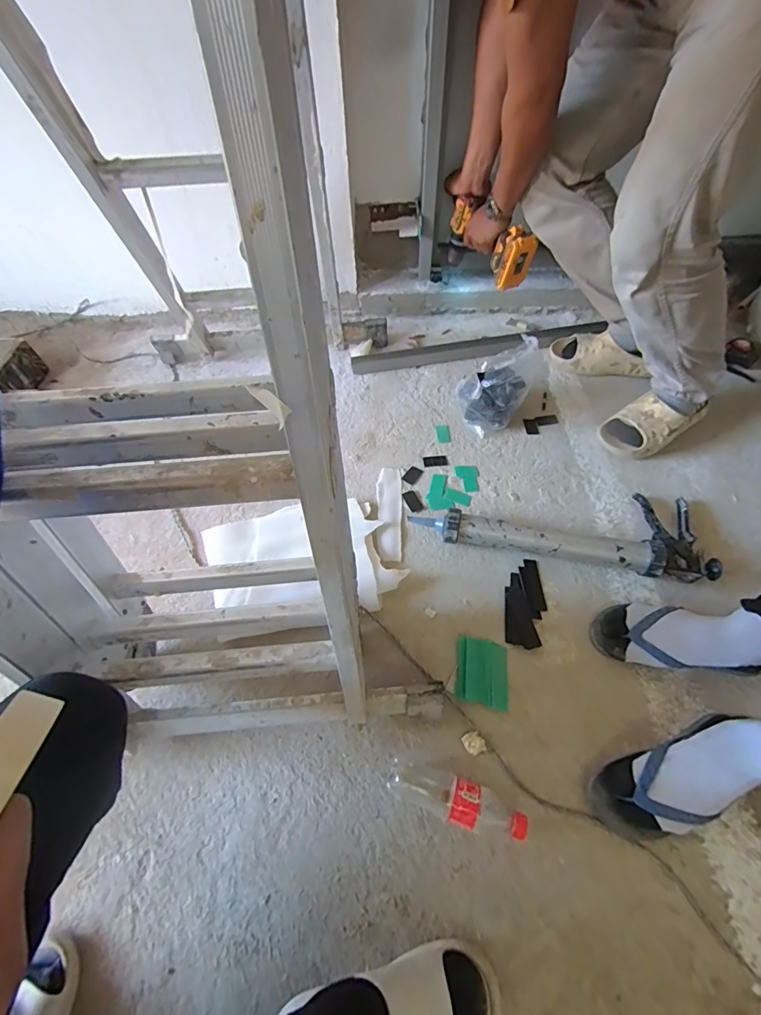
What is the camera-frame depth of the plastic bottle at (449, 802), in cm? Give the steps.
Opposite edges: (394, 769), (528, 833)
True size across the line of sight ≈ 20.9 cm
Size in the image = √((528 − 394)² + (833 − 769)²) = 148 px
Focal length ≈ 430 px
Distance = focal length × true size / size in the image = 430 × 20.9 / 148 = 60.7 cm
